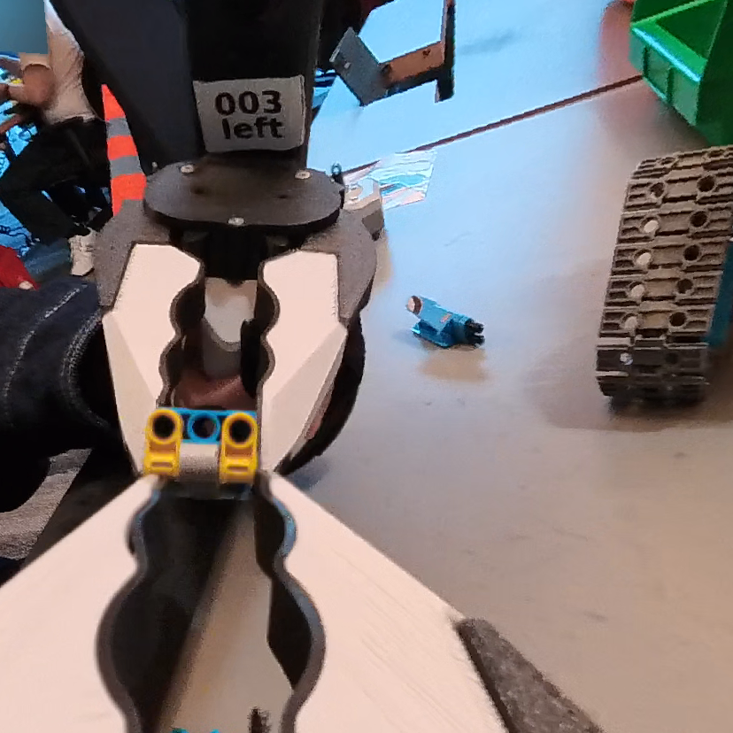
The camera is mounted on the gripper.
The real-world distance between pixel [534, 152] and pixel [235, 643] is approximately five hundred twenty-three millimetres.
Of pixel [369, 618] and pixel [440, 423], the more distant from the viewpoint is pixel [440, 423].
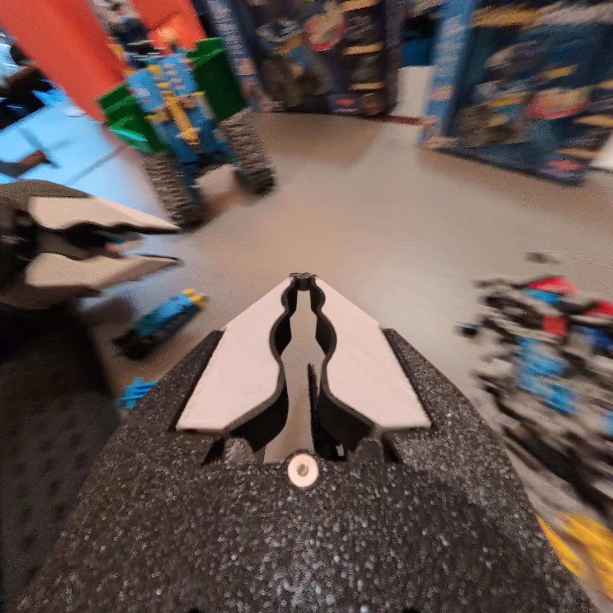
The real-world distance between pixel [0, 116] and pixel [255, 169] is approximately three thousand one hundred eighty-two millimetres.
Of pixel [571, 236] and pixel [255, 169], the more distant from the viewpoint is pixel [255, 169].
